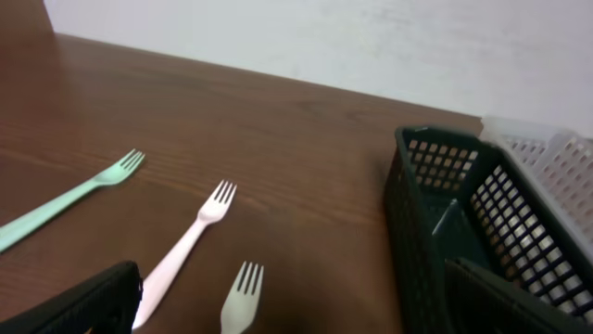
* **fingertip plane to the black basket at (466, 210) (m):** 0.234
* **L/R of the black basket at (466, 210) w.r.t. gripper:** right
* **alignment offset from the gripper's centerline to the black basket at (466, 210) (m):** 0.205 right, then 0.134 down
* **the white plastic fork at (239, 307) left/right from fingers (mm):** 47 left
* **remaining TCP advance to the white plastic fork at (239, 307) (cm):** 9.5
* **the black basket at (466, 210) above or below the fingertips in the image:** above
